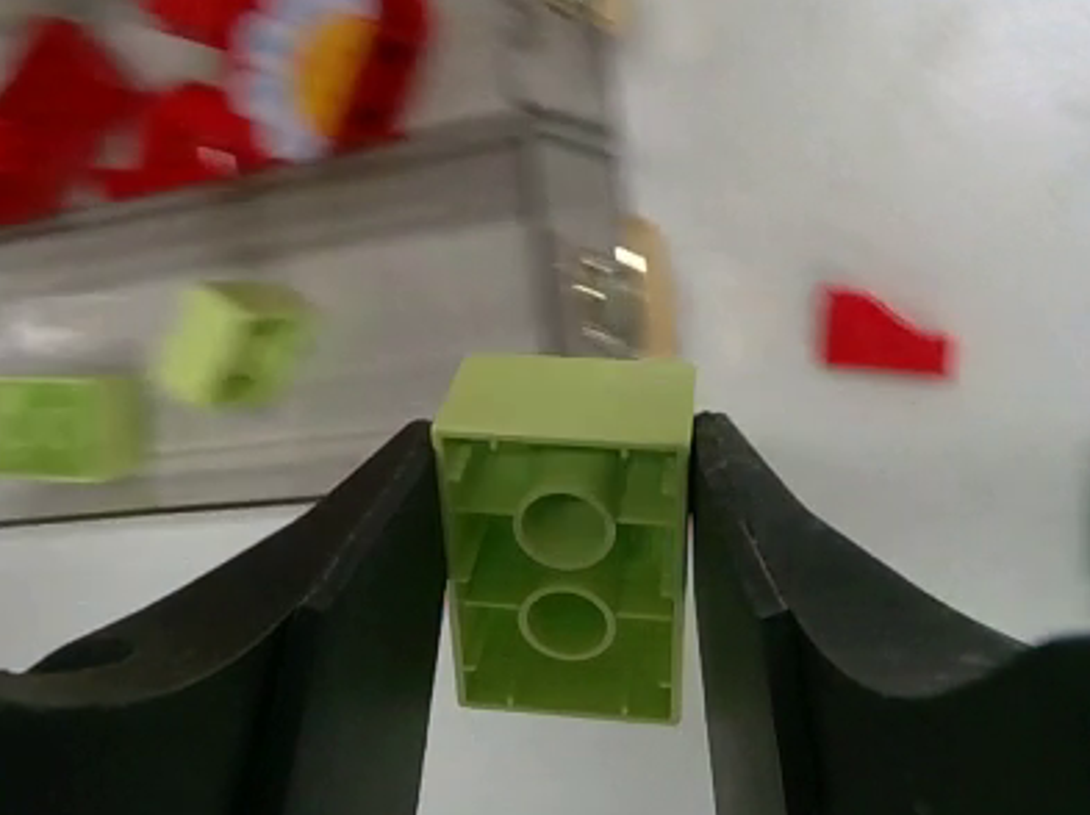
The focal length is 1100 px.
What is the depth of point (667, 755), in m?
0.300
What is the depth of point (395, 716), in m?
0.105
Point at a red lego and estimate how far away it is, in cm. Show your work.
Pixel: (866, 334)
Endpoints: (821, 325), (951, 339)
Size in the image = √((951 - 821)² + (339 - 325)²) = 131 px
Real size ≈ 3.1 cm
Distance from the camera = focal length · real size / size in the image = 1100 · 3.1 / 131 = 26.0 cm
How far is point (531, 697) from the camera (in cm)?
14.1
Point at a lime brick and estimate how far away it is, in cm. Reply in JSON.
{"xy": [564, 456], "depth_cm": 12.7}
